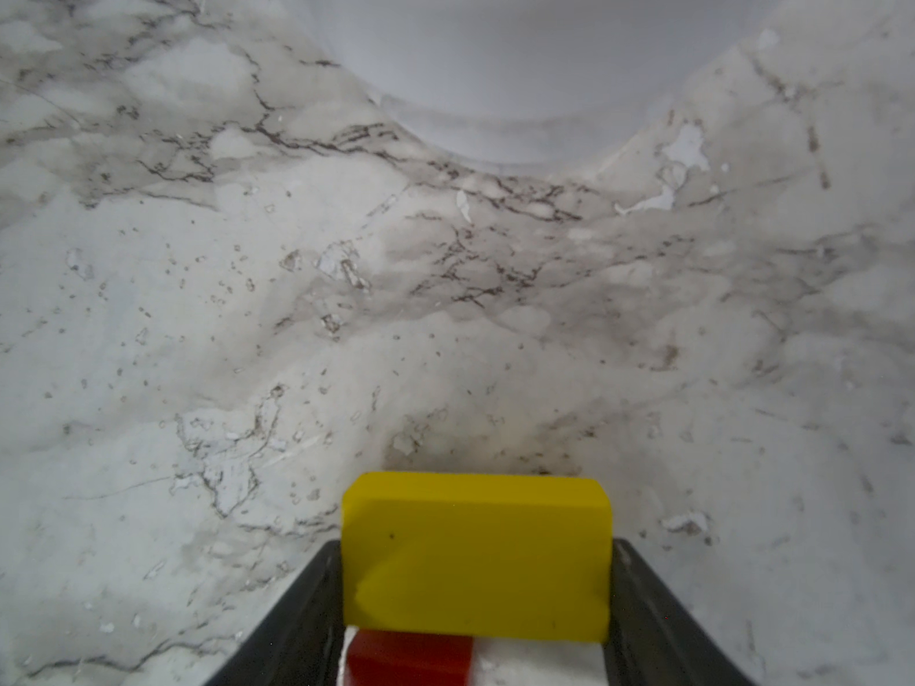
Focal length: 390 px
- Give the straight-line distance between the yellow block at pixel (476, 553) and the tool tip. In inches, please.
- About 0.5 in from the yellow block at pixel (476, 553).
